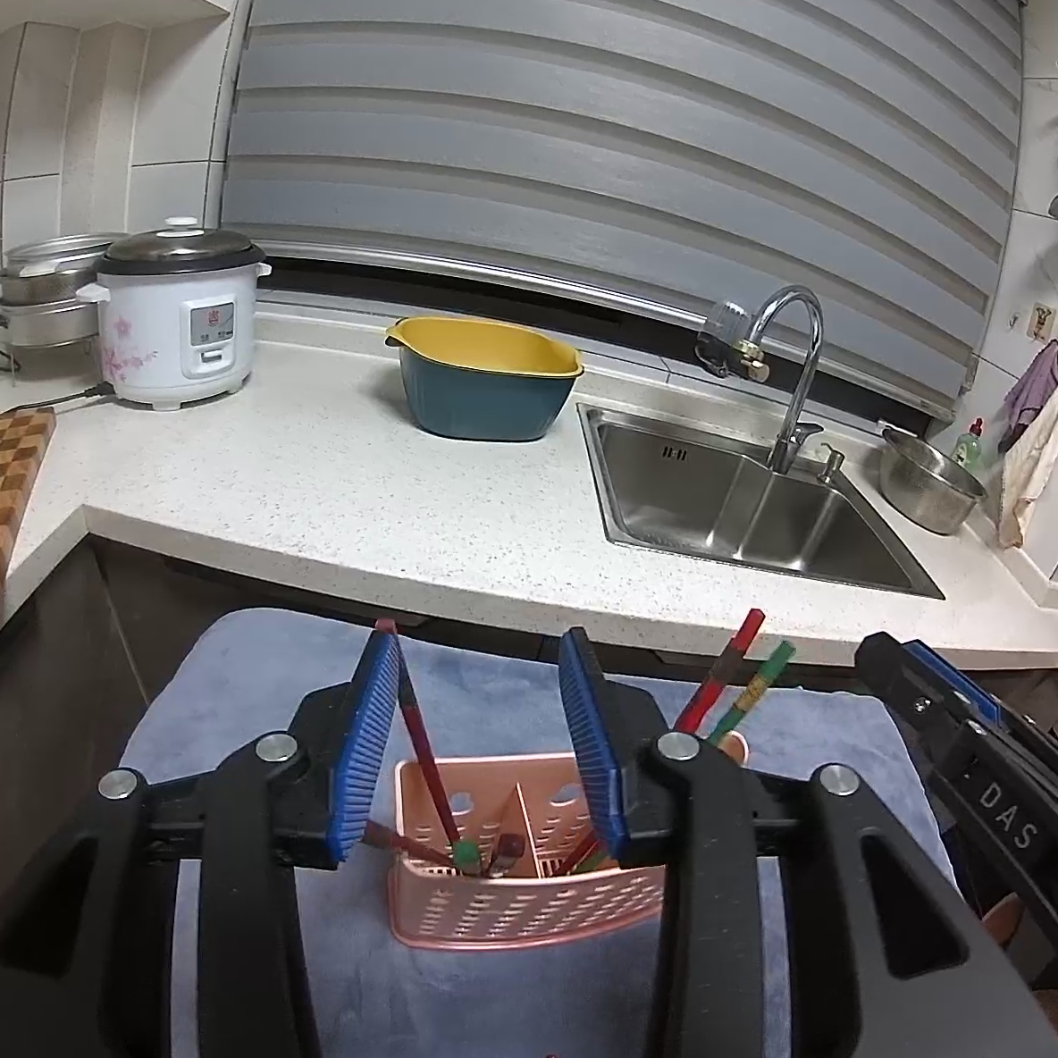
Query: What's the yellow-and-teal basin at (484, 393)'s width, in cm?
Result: Around 23.4 centimetres across.
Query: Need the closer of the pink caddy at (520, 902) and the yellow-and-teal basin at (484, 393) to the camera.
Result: It's the pink caddy.
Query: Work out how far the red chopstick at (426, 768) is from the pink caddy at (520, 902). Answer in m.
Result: They're about 0.083 metres apart.
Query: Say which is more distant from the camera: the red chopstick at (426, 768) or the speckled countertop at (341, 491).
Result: the speckled countertop
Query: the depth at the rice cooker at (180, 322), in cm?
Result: The depth is 60.7 centimetres.
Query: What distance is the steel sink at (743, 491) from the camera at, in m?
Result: 0.950 metres, roughly.
